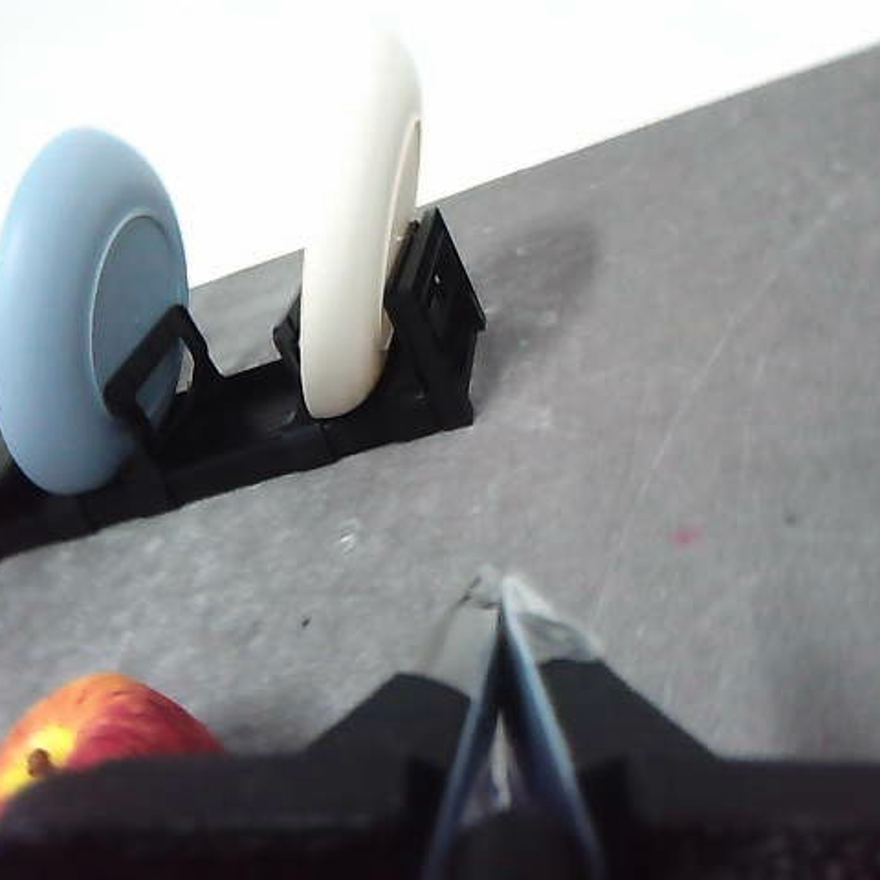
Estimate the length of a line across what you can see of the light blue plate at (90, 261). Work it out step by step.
Actual size ≈ 17.6 cm
Edge pixels: (18, 467), (136, 153)
Apparent size = √((136 - 18)² + (467 - 153)²) = 335 px
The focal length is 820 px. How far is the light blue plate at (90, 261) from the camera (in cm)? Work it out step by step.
Distance = focal length × actual size / apparent size = 820 × 17.6 / 335 = 43.1 cm
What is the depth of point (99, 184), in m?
0.406
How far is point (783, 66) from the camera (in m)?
0.680
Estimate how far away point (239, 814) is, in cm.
5.3
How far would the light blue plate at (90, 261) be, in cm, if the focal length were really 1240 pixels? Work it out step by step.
Distance = focal length × actual size / apparent size = 1240 × 17.6 / 335 = 65.1 cm
